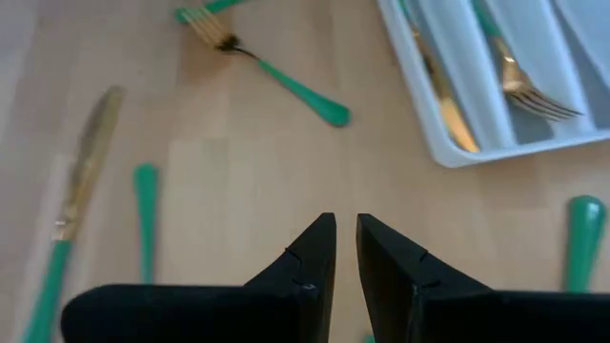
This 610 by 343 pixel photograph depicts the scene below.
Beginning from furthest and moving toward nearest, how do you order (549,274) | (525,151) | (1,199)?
(1,199) → (549,274) → (525,151)

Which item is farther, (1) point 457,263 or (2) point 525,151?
(1) point 457,263

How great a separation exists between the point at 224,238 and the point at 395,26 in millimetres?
208

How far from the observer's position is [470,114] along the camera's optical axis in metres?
0.240

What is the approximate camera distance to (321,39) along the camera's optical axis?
27.3 cm

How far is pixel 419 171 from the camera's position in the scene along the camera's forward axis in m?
0.231

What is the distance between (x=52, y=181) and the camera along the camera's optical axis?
232 millimetres

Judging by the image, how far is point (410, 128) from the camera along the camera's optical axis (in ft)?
0.798

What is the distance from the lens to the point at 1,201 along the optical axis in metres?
0.228

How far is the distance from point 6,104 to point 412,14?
0.357 m

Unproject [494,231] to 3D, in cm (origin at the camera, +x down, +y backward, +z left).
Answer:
(4.0, -21.6, -13.1)

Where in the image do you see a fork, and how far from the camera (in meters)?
[524, 86], 0.244 meters

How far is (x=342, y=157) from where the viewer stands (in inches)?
9.27

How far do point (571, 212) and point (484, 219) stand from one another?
2.50 inches

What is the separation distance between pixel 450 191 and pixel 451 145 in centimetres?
5.2

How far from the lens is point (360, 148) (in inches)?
9.37

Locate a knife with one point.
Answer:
(443, 95)

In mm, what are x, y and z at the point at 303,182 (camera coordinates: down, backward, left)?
(6, -229, 3)

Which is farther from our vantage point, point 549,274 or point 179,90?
point 179,90
